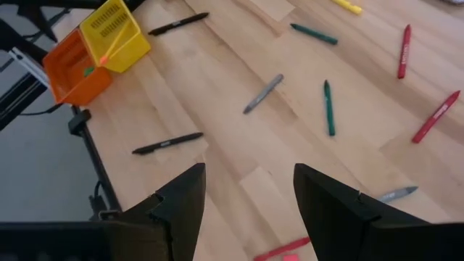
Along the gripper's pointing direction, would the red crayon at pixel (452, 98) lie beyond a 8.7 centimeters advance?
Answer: yes
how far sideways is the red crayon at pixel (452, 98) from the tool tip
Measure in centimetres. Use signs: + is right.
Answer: +27.6
